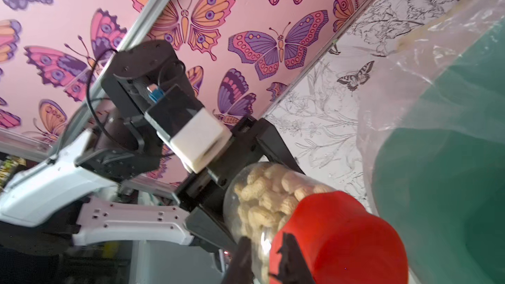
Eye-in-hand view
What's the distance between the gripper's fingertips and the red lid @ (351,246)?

My estimate: 3.3 cm.

